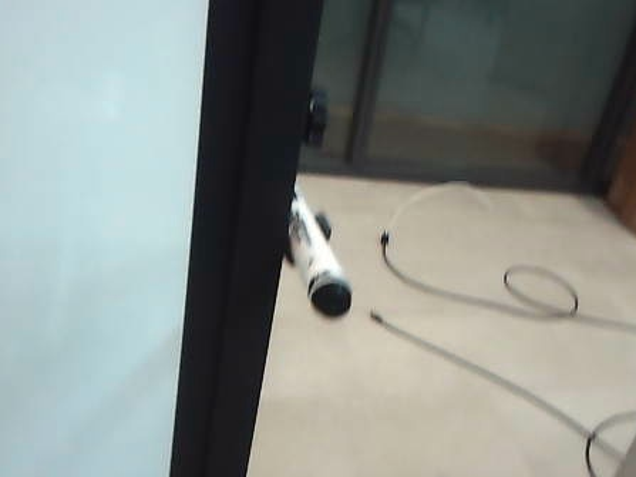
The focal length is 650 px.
**please estimate depth for the point at (x=367, y=184)
[A] 4.5 feet
[B] 8.5 feet**
B

**I'm wondering how far the point at (x=289, y=345) is from the point at (x=241, y=7).
[A] 4.6 feet
[B] 2.9 feet
[C] 7.3 feet**
A

**What is the distance between the camera and the point at (x=130, y=32)?
[A] 0.4 feet
[B] 0.8 feet**
B

**How much extra depth does the point at (x=585, y=61) have over the point at (x=241, y=7)?
[A] 7.8 feet
[B] 4.6 feet
[C] 2.7 feet
[D] 1.6 feet**
A

**The point at (x=205, y=269) and the point at (x=289, y=345): which one is nearer to the camera?
[A] the point at (x=289, y=345)
[B] the point at (x=205, y=269)**
B

**i need the depth for the point at (x=403, y=174)
[A] 5.1 feet
[B] 8.6 feet**
B

